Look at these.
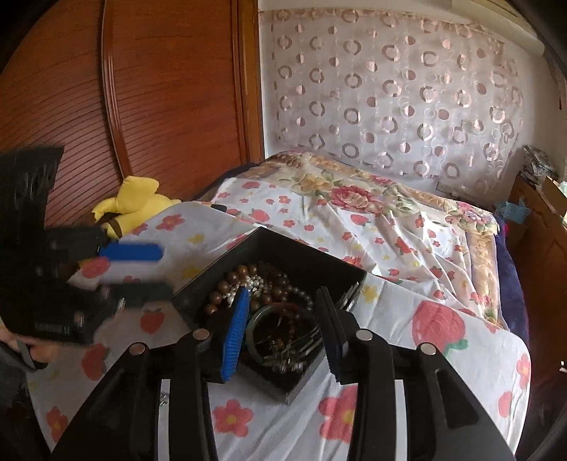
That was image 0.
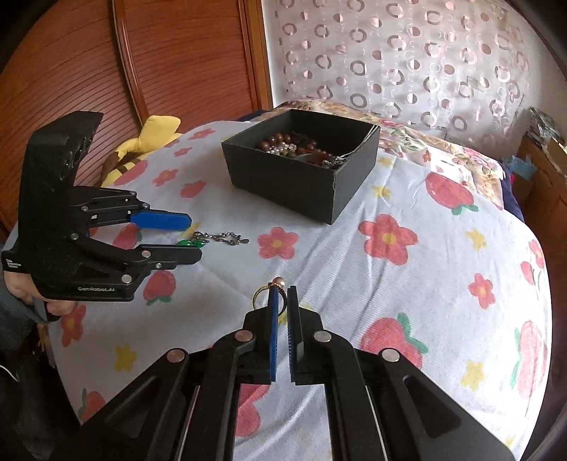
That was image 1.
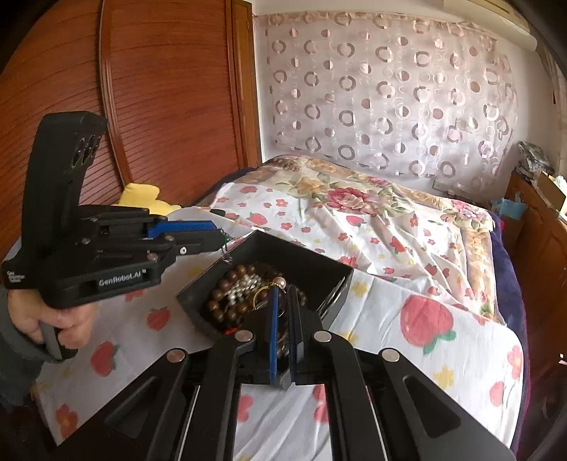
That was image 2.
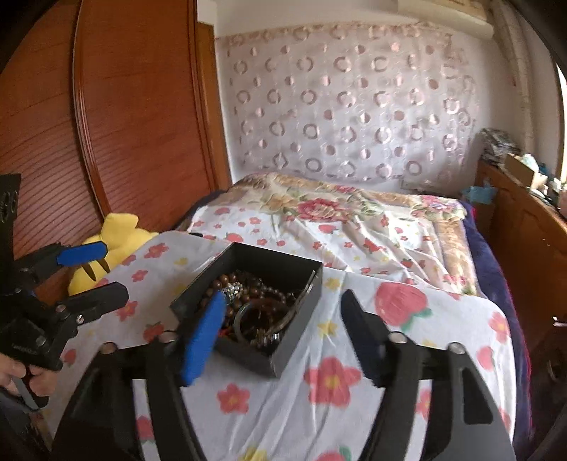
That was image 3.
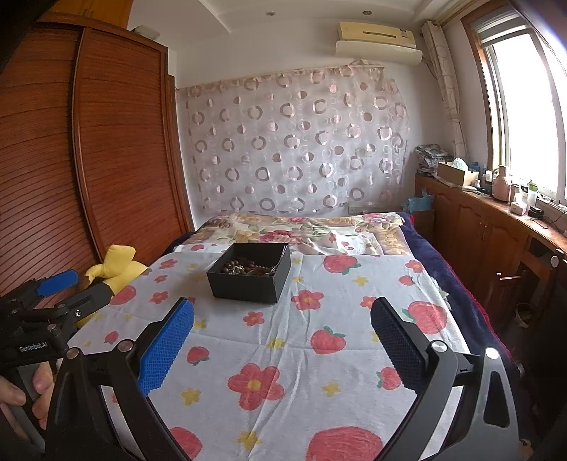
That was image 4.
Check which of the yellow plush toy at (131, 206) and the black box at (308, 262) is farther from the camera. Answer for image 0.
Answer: The yellow plush toy
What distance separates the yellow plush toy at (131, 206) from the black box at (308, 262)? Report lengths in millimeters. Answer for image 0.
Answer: Approximately 593 millimetres
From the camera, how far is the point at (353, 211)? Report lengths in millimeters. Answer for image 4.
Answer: Approximately 2175 millimetres
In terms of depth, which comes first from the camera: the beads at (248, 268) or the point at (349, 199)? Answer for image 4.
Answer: The beads at (248, 268)
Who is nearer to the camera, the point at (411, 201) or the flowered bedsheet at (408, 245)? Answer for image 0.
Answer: The flowered bedsheet at (408, 245)
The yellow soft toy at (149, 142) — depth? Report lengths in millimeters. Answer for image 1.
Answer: Approximately 546 millimetres
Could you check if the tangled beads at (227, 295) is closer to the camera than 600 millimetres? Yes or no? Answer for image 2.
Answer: Yes
